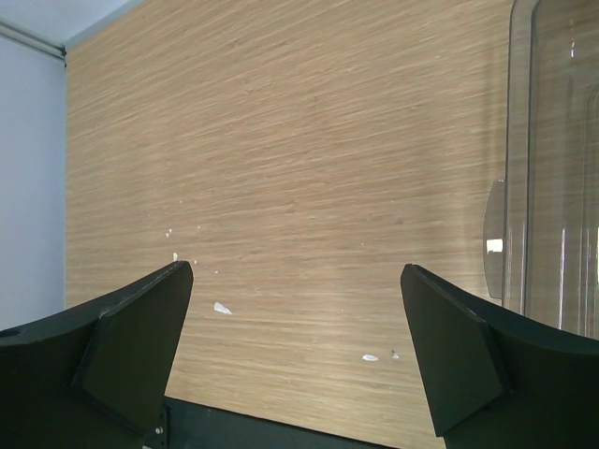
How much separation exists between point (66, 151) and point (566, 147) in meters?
0.88

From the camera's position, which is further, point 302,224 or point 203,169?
point 203,169

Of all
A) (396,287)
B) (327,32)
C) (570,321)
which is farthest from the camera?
(327,32)

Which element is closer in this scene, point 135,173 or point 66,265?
point 135,173

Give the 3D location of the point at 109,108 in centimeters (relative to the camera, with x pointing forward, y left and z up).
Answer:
(70.8, 37.2, 22.4)

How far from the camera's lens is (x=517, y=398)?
0.226 feet

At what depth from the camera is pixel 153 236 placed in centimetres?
62.1

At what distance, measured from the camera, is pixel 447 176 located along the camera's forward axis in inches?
14.99

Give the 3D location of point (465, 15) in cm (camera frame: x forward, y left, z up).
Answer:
(37.8, -17.2, 21.8)

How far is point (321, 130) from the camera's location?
0.46 metres

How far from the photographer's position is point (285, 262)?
1.574 feet

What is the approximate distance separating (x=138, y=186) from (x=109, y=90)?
0.23m

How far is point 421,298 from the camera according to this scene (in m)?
0.12

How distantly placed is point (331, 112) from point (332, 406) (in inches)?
14.07

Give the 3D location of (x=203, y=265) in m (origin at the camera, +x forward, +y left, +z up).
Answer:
(0.557, 0.148, -0.062)

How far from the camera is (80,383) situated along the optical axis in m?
0.07

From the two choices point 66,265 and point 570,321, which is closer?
point 570,321

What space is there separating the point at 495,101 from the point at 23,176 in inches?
35.06

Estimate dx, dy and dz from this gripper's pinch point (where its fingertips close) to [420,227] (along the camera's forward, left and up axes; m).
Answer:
(0.243, -0.131, 0.014)

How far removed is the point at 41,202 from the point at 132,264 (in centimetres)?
33.5

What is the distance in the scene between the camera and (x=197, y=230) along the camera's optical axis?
566 millimetres

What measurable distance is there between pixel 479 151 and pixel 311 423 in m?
0.37

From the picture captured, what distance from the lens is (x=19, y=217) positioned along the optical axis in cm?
76.5

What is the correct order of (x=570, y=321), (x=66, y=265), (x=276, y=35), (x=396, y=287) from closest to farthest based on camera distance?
(x=570, y=321), (x=396, y=287), (x=276, y=35), (x=66, y=265)

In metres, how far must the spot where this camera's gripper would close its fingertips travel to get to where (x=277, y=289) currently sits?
0.34

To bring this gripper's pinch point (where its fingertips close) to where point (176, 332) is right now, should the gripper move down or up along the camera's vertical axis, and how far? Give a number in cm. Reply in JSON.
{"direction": "down", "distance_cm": 2.1}

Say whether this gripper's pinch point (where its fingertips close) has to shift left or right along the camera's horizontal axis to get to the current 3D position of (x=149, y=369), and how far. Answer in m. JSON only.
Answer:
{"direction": "left", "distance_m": 0.042}
